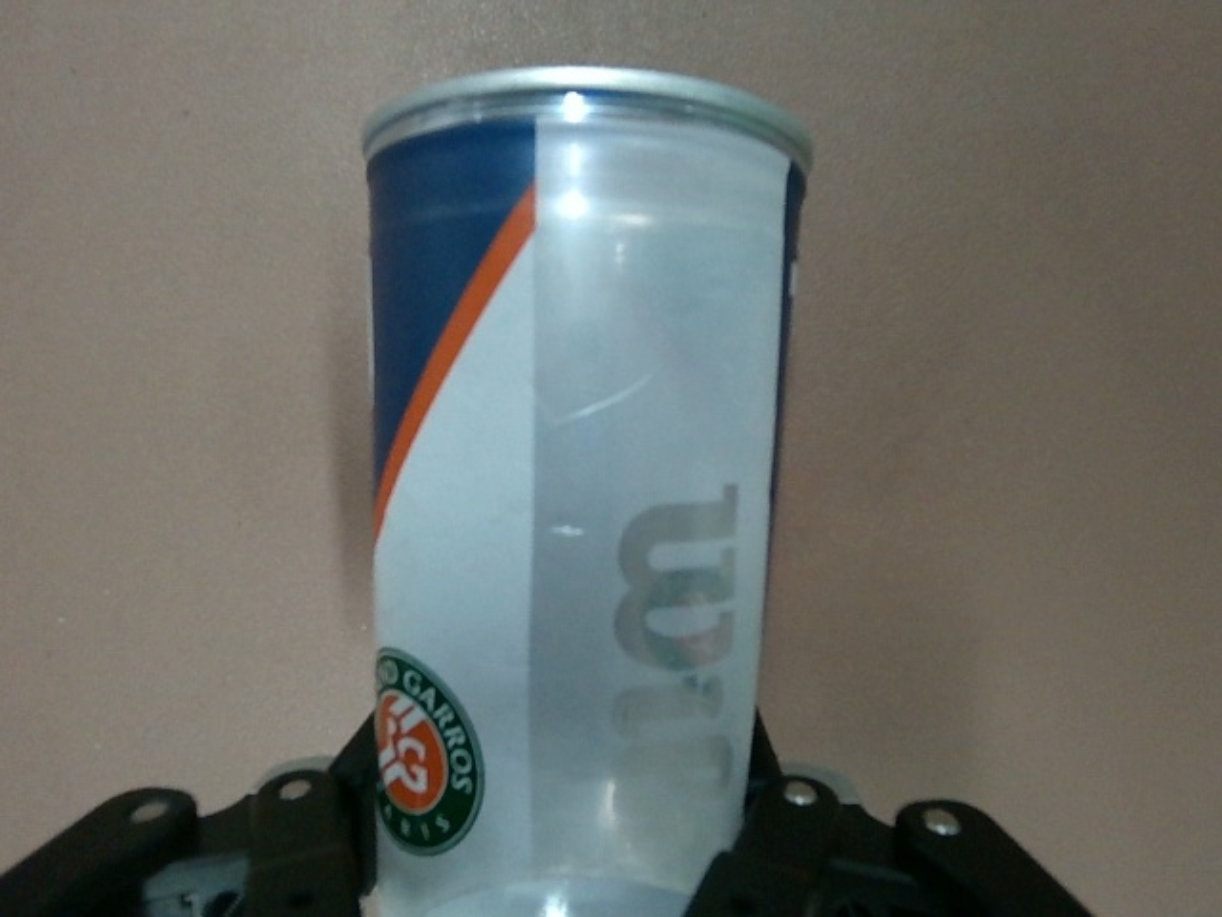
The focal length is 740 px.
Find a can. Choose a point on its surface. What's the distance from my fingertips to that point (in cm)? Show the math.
Where the fingertips would meet: at (570, 746), depth ≈ 16.4 cm
Can: at (583, 228), depth ≈ 9.0 cm
Ahead = object depth - fingertip depth = 9.0 - 16.4 = -7.4 cm
Right of the fingertips ≈ 0.6 cm
Down from the fingertips ≈ -9.1 cm
Straight-line distance = sqrt(ahead^2 + right^2 + down^2) = sqrt((-7.4)^2 + 0.6^2 + (-9.1)^2) = 11.7 cm
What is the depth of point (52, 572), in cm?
17.3
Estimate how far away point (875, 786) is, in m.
0.18
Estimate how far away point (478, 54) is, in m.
0.16
